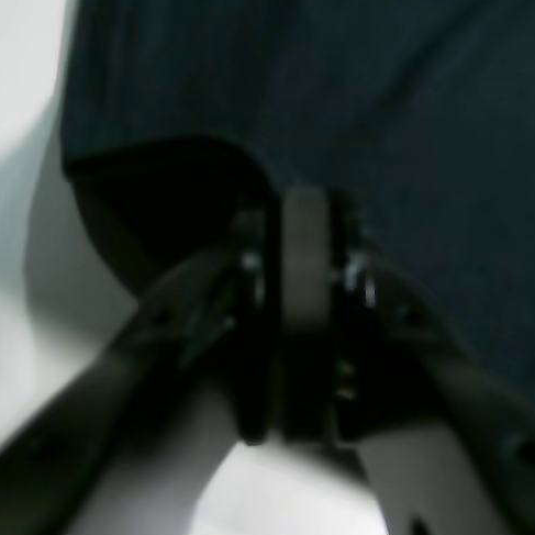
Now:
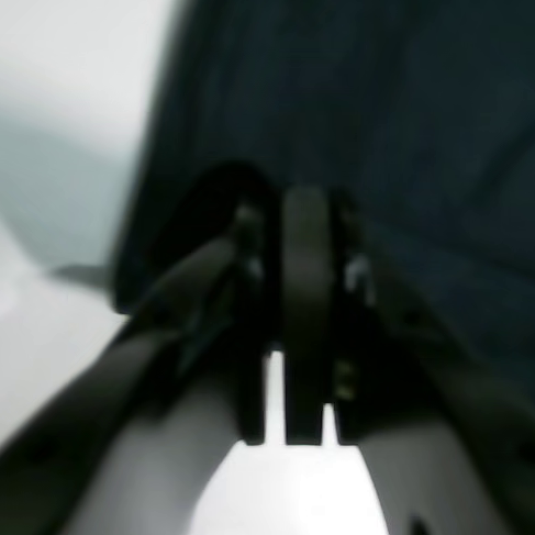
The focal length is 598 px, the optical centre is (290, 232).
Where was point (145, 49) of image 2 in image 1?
[44, 30]
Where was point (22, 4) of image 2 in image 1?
out of view
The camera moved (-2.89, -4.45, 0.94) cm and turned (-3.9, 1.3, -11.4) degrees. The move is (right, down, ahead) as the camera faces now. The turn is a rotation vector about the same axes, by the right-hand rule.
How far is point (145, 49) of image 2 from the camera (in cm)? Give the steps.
Match in image 1: (44, 30)
Lens distortion: small
Without the rotation = (44, 30) rotated by (3.9, -1.3, 11.4) degrees = (72, -67)
Disparity in y = -67 - 49 = -116 px
Pixels from centre = -67 - 232 = -299 px
Depth = (focal length · move down - pixels from centre · move ahead) / disparity = (598 · (-4.45) - (-299) · 0.94) / (-116) = (-2661.1 - (-281.06)) / (-116) = -2380.04 / (-116) = 20.5 cm
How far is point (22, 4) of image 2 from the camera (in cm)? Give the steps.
Match in image 1: out of view, so can't triangulate
Depth by eye ≈ 19.4 cm
